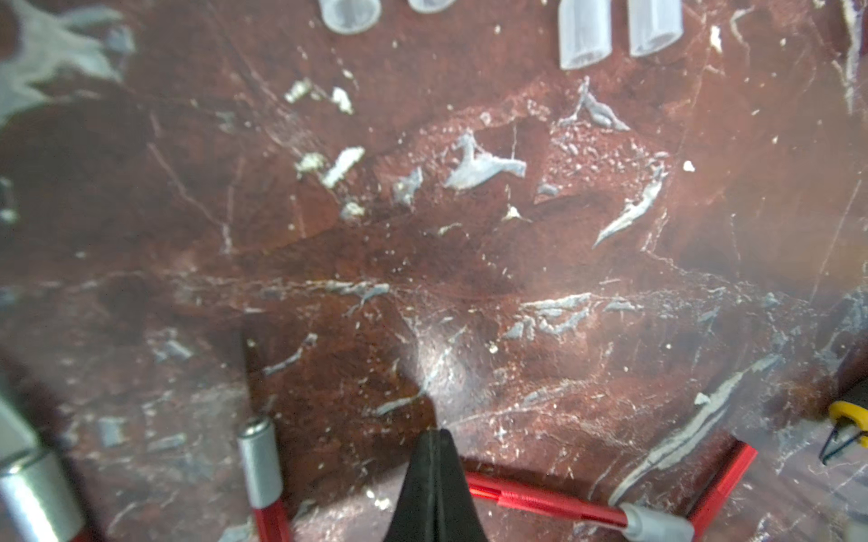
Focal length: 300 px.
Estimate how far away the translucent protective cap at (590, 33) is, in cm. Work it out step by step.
Real size ≈ 1.3 cm
Endpoints: (559, 34), (611, 33)
Size in pixels = √((611 - 559)² + (34 - 33)²) = 52 px
Depth = focal length · real size / size in pixels = 300 · 1.3 / 52 = 7.5 cm
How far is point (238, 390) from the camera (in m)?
0.08
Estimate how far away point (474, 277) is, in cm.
9.5
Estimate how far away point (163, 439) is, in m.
0.08
